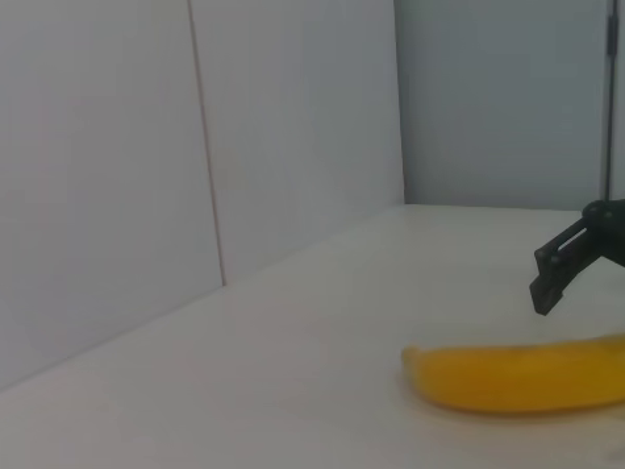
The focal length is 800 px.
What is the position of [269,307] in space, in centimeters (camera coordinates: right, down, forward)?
(-3.5, 6.0, 65.1)

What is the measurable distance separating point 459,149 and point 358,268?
0.917 feet

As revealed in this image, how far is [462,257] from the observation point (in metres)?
0.748

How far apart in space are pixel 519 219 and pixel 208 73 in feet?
1.289

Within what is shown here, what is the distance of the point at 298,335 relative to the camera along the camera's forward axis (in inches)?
22.96

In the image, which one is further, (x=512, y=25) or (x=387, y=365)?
(x=512, y=25)

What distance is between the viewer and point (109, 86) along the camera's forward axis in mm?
577

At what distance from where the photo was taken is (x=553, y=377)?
43.8 cm

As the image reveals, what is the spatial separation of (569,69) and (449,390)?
533 mm

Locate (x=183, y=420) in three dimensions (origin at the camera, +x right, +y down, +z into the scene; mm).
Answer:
(-75, 109, 464)

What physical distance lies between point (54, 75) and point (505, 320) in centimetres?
35.5

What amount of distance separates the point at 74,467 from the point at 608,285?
428 millimetres

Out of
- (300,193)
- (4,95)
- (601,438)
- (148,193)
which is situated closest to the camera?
(601,438)

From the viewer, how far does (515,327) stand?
0.566 m

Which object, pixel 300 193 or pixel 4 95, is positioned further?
pixel 300 193

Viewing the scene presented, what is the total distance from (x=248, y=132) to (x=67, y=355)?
10.08 inches

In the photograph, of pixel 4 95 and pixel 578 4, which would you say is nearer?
pixel 4 95

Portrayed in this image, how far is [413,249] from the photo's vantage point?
0.788 meters

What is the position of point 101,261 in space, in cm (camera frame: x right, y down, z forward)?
(-15.4, 2.0, 58.6)

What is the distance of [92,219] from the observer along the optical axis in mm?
574

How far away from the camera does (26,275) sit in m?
0.532

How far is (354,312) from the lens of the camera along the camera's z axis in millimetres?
621

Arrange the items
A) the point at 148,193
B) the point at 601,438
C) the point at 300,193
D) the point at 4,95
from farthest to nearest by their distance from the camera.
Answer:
the point at 300,193 → the point at 148,193 → the point at 4,95 → the point at 601,438
